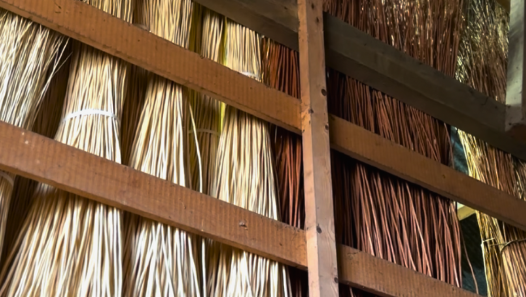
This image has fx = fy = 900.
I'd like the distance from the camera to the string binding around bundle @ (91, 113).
Estimated at 3.67 m.
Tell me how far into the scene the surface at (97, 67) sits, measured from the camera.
Close to 3.81 m.
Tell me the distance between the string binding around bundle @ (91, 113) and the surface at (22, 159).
roughly 0.43 m
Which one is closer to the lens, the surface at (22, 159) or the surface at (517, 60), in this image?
Looks like the surface at (22, 159).
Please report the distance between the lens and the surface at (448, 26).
Depth: 5.28 m.
